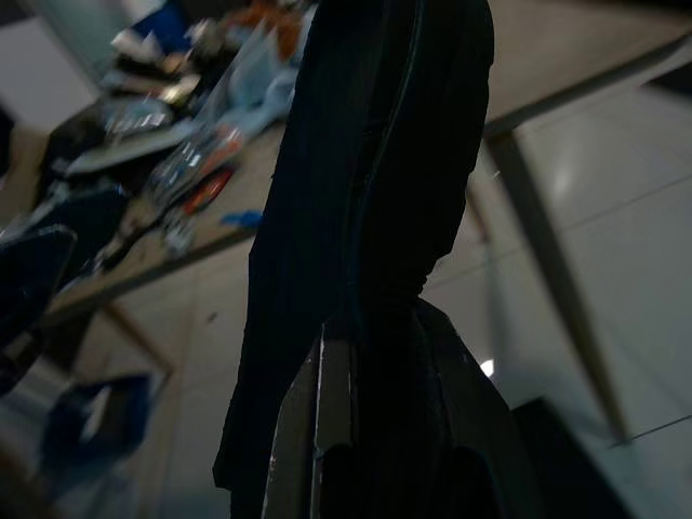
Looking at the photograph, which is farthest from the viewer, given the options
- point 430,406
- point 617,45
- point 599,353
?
point 599,353

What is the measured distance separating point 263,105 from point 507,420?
0.579 m

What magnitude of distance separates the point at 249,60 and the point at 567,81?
1.316ft

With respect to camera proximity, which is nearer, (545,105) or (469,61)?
(469,61)

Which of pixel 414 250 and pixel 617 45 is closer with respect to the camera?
pixel 414 250

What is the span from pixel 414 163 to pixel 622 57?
0.401 metres

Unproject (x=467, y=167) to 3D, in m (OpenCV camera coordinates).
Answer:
(0.029, -0.021, 0.104)

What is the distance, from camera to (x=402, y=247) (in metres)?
0.092

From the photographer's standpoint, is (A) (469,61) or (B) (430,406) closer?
(B) (430,406)

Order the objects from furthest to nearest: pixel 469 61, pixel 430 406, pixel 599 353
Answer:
pixel 599 353
pixel 469 61
pixel 430 406

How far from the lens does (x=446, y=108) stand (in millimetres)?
98

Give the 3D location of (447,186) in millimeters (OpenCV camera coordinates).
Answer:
(23, -15, 100)

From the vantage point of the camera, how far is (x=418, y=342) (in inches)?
3.28

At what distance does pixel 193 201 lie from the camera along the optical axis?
0.498 m

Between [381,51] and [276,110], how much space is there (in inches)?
19.56

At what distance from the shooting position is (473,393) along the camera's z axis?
0.073 metres

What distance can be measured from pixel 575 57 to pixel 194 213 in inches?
16.29

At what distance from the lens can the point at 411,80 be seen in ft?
0.309

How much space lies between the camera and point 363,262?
8.7 centimetres

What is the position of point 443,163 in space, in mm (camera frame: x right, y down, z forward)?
(22, -20, 99)

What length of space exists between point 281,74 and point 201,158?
0.530ft

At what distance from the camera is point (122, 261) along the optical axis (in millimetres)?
473

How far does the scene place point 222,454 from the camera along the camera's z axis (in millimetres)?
143
